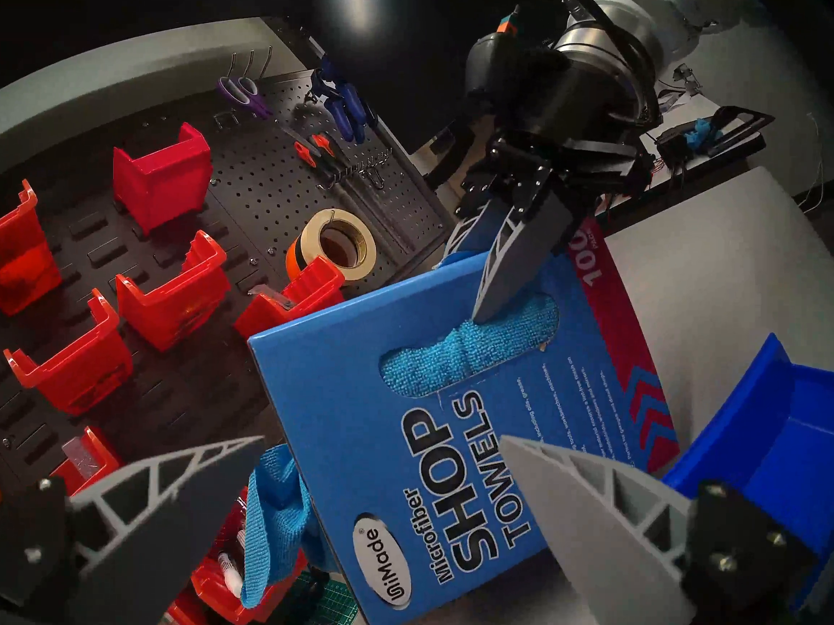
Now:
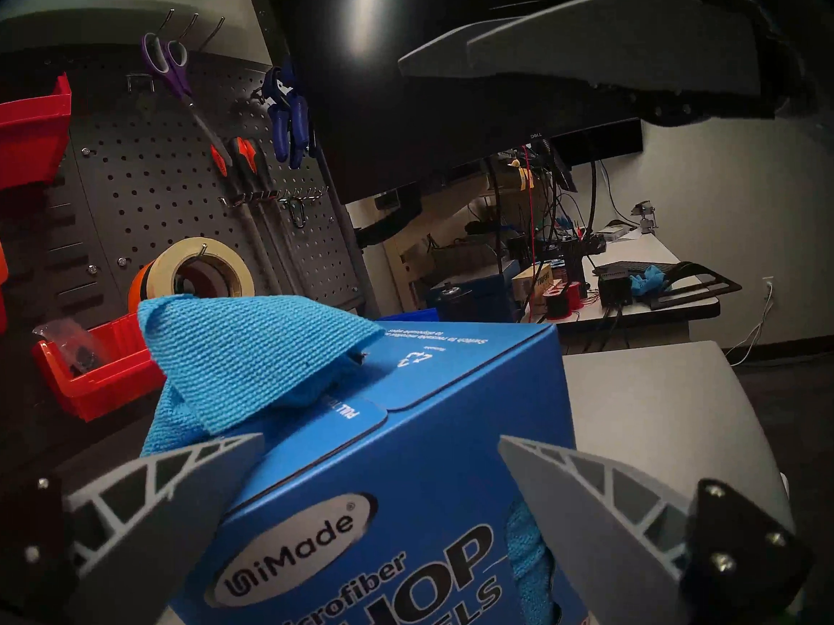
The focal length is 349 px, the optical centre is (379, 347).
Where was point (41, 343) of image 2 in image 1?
[261, 294]
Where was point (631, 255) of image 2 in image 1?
[684, 118]
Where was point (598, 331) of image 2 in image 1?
[672, 191]
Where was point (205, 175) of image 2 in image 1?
[300, 172]
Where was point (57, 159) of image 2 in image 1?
[204, 187]
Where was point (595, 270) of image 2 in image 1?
[655, 141]
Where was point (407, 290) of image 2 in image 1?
hidden
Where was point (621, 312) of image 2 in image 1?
[685, 168]
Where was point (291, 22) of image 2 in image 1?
[318, 29]
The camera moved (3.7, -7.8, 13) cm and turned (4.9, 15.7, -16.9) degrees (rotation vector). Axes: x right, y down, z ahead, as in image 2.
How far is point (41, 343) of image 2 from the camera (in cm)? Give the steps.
Same point in image 1: (261, 294)
Lens distortion: too large to triangulate
Depth by eye ≈ 22.0 cm
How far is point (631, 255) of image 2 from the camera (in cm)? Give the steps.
Same point in image 1: (684, 118)
Lens distortion: too large to triangulate
Depth by eye ≈ 125.5 cm
